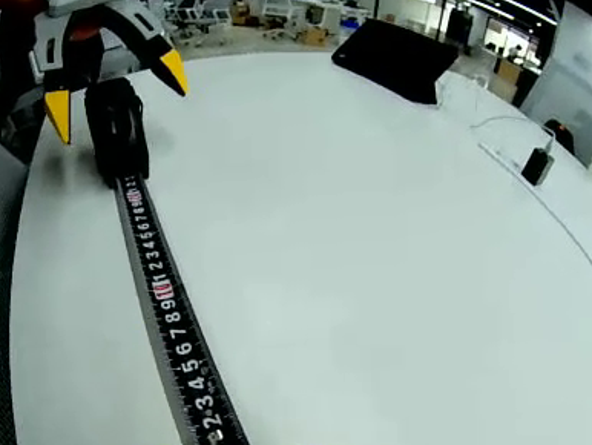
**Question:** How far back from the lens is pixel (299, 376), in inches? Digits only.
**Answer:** 5.9

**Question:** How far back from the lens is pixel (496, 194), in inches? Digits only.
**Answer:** 13.2

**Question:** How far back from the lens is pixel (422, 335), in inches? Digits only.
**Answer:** 7.0

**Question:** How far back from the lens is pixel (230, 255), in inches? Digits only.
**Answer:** 7.9

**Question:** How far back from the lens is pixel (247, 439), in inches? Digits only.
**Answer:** 4.5

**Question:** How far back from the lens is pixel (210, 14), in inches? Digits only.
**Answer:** 104.2

